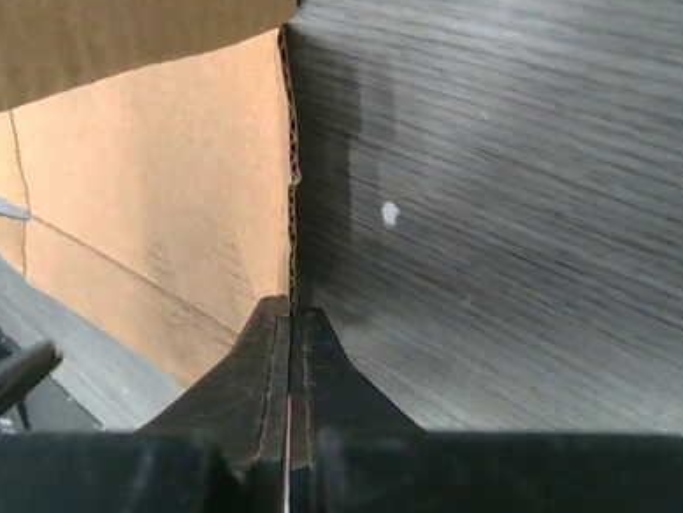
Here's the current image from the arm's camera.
the panel at (162, 215) z-depth ... 178 mm
measured depth of the surface at (178, 294) ... 189 mm
lens-to-surface at (204, 413) distance ... 85 mm
the surface at (353, 104) camera distance ... 123 mm
